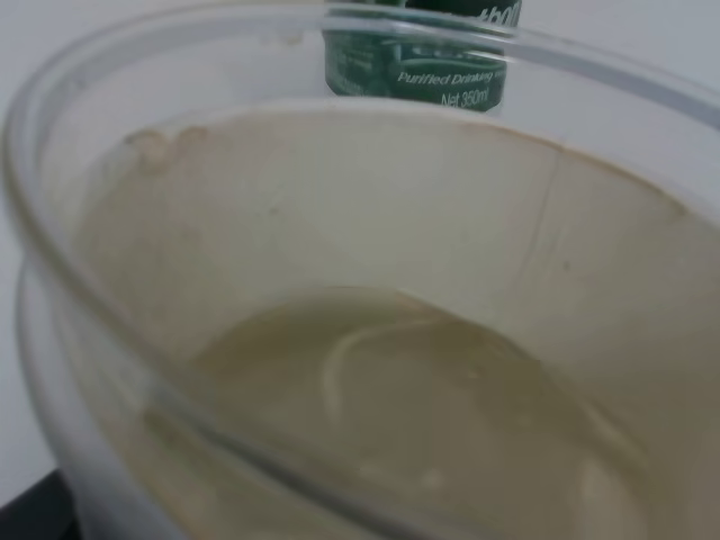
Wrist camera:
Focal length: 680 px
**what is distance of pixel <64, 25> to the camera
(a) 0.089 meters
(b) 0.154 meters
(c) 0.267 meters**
(c)

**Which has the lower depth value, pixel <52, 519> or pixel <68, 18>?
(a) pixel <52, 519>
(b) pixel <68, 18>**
(a)

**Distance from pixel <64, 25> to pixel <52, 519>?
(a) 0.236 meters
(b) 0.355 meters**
(a)

